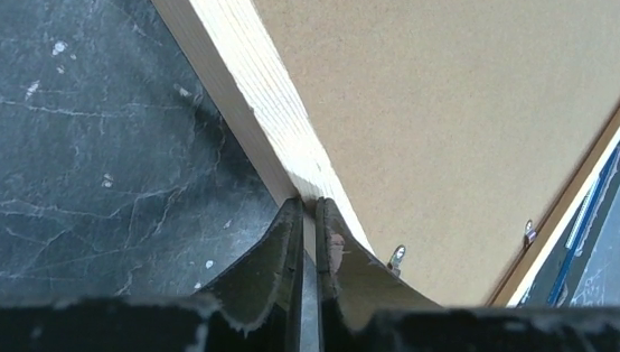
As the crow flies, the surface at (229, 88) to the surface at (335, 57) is 1.7 inches.
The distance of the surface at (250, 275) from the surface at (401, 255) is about 5.1 inches.
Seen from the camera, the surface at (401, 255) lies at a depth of 8.2 inches.
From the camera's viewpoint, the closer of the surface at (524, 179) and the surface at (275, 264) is the surface at (275, 264).
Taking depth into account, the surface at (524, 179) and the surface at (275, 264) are 8.8 inches apart.
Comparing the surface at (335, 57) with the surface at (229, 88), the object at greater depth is the surface at (335, 57).
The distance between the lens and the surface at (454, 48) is 7.7 inches.
